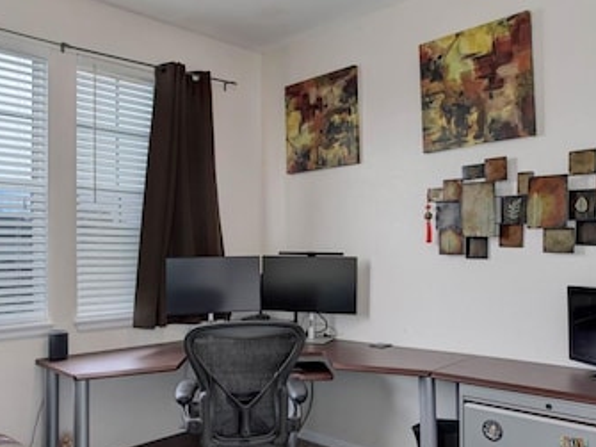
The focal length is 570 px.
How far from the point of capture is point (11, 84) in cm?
310

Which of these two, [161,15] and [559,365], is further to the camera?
[161,15]

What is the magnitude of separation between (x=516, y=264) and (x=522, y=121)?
2.40ft

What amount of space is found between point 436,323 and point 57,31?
274 cm

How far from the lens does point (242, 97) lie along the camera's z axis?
14.0 ft

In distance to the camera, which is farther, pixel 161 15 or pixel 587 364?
pixel 161 15

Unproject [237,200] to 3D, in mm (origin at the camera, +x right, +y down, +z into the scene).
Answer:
(-442, -159, 4142)

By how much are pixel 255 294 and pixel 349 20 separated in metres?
1.88

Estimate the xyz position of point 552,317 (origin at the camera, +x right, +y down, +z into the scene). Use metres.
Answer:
(1.27, 0.48, 2.82)

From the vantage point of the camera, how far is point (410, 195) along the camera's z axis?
345 cm

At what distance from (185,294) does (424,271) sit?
143 centimetres

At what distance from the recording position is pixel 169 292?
336 centimetres

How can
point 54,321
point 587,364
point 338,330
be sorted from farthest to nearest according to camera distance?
point 338,330, point 54,321, point 587,364

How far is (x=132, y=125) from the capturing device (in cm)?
366

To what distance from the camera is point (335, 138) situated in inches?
152

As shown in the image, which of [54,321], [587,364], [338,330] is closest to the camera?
[587,364]

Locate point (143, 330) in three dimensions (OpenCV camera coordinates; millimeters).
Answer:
(-980, 681, 3529)

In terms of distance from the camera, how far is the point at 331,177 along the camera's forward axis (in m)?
3.89

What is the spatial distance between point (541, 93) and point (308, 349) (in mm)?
1855

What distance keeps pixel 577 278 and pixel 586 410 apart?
29.4 inches

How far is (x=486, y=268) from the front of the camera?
308 centimetres

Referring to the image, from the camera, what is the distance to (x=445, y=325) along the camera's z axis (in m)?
3.23
